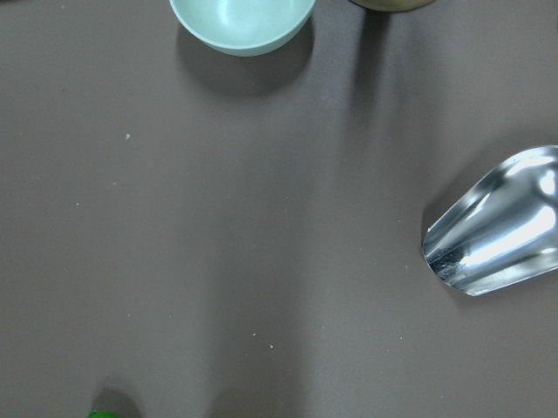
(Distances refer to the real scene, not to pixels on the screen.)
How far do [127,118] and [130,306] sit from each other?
7.29 inches

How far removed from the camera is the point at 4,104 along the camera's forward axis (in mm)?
415

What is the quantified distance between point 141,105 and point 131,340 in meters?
0.23

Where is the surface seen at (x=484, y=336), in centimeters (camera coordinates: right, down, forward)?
(18.1, 11.4, 35.7)

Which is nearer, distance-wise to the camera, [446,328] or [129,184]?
[446,328]

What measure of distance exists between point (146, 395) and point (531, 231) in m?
0.38

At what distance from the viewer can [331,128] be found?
1.251ft

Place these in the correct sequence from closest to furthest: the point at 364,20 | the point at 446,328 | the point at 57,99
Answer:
the point at 446,328, the point at 364,20, the point at 57,99

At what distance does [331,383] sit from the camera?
367 millimetres

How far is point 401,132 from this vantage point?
1.230 feet

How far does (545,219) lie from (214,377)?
325 millimetres

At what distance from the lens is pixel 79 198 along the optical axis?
1.315 ft

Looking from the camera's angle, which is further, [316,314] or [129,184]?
[129,184]

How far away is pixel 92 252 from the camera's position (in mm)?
396

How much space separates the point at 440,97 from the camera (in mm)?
374

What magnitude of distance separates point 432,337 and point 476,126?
19.6 cm

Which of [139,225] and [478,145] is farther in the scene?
[139,225]

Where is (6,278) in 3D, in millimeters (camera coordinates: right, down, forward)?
(-274, 71, 403)

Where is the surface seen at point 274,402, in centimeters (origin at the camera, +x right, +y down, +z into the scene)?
(-0.5, 18.0, 37.0)

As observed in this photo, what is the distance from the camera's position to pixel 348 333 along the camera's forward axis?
36.8 centimetres

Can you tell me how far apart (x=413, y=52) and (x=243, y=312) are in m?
0.29

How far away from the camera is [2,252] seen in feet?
1.33

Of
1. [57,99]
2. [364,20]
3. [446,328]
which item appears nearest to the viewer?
[446,328]
